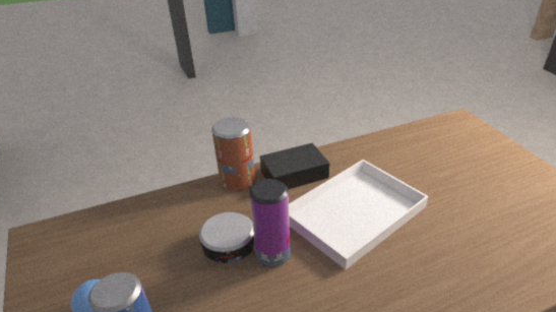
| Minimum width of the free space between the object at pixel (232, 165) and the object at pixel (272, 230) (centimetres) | 14.1 |
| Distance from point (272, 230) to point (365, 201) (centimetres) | 22.9 |
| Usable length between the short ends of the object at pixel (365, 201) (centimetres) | 20.4 |
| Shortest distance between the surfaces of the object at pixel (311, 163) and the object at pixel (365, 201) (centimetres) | 2.4 |
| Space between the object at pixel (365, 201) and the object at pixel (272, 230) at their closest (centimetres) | 3.5 |
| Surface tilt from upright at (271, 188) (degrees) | 90 |
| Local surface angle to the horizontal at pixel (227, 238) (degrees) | 0 |
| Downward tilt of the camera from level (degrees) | 35 |
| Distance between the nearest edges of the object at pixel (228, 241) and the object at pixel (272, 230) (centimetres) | 0.6 |
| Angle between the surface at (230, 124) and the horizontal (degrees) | 0 |
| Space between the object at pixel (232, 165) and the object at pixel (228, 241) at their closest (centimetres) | 8.7 |
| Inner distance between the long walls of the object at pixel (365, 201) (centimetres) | 14.5 |
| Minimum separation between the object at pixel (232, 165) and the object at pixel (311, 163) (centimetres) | 1.7 |
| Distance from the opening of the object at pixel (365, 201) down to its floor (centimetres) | 2.2 |
